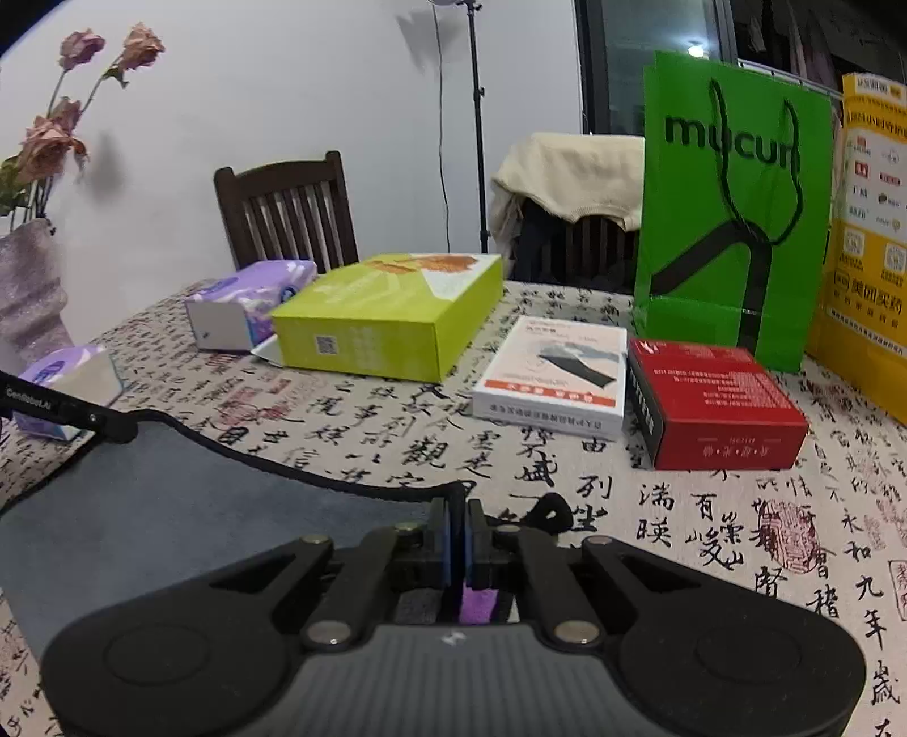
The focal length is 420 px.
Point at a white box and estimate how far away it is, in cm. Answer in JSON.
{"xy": [555, 375], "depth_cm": 27.4}
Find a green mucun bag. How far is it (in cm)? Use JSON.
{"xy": [738, 144], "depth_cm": 22.5}
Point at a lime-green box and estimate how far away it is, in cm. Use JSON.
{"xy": [398, 316], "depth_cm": 29.8}
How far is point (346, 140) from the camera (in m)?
1.032
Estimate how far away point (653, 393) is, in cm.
23.2
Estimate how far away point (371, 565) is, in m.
0.076
